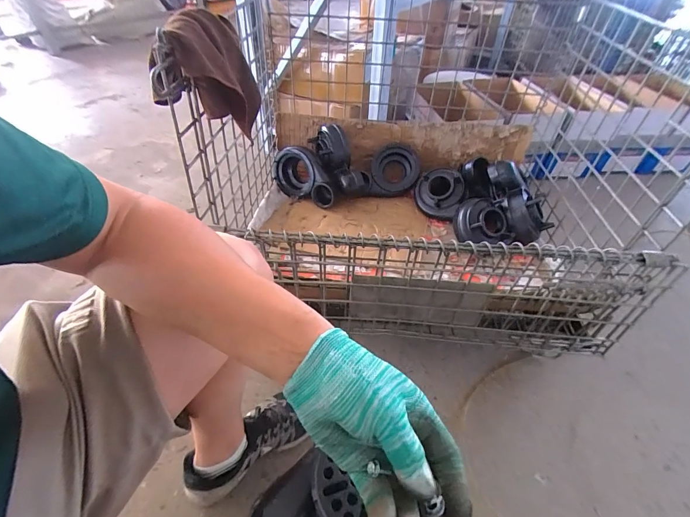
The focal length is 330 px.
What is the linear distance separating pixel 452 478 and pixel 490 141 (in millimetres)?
931

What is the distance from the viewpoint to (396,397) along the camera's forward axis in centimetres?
24.1

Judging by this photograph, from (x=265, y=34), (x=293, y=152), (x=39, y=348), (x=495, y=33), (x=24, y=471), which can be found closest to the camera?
(x=24, y=471)

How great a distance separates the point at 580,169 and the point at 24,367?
5.880ft

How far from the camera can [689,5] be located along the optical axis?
4.457 ft

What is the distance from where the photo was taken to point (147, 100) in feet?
5.990

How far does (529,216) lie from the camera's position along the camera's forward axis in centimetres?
82.9

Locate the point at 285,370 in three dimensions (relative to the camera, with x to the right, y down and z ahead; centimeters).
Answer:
(-4.9, 9.2, 26.8)

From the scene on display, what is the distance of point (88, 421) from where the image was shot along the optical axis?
339mm

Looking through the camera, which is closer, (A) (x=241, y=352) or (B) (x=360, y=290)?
(A) (x=241, y=352)

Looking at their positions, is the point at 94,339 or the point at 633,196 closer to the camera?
the point at 94,339

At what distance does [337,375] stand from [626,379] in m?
0.937

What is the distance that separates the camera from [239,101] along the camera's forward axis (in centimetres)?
44.6

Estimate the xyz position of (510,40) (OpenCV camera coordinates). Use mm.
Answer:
(1010, -1328, 1998)

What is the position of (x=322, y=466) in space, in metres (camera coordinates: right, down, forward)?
(-0.027, 0.248, 0.393)

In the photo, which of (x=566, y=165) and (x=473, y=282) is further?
(x=566, y=165)

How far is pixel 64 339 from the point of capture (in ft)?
1.081

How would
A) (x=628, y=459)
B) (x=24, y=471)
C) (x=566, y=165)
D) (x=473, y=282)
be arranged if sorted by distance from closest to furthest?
1. (x=24, y=471)
2. (x=473, y=282)
3. (x=628, y=459)
4. (x=566, y=165)

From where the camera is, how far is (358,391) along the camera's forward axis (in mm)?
234

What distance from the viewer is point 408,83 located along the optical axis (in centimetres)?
99.9

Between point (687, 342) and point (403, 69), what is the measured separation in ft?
3.494

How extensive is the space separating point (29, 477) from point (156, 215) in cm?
24.5

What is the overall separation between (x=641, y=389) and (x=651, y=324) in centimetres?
22.6
